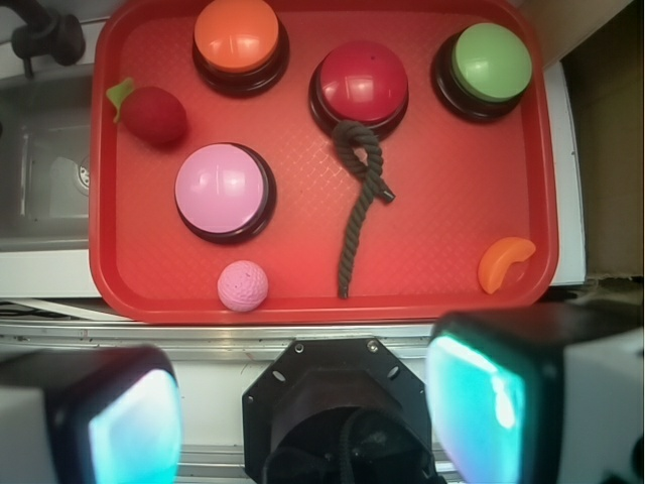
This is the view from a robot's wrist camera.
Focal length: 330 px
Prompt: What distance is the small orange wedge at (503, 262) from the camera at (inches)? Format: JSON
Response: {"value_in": 11.0}

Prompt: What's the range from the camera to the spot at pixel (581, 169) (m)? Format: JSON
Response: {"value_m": 0.302}

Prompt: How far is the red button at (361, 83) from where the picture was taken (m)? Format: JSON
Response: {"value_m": 0.259}

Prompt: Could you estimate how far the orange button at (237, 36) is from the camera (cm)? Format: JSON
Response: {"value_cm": 26.1}

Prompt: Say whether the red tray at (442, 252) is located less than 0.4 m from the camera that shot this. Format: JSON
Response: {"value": true}

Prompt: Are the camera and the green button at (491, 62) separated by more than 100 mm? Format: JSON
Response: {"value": true}

